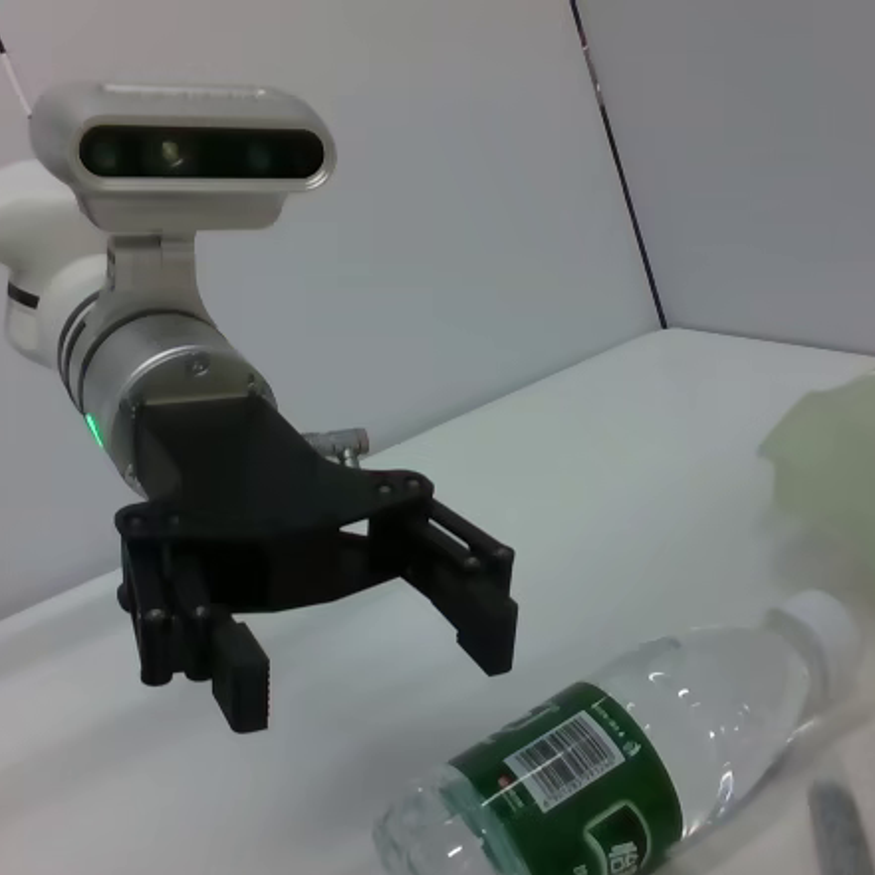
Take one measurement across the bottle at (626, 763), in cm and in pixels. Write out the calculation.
Actual span ≈ 5.6 cm
Edge pixels: (577, 684), (676, 842)
Span in the image = √((676 - 577)² + (842 - 684)²) = 186 px
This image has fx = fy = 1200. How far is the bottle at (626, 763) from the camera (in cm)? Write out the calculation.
Distance from the camera = focal length × actual span / span in the image = 1200 × 5.6 / 186 = 36.1 cm
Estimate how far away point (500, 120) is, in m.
0.926
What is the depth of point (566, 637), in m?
0.563
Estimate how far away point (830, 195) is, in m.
0.745
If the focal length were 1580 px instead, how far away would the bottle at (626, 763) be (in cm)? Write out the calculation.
Distance from the camera = focal length × actual span / span in the image = 1580 × 5.6 / 186 = 47.6 cm
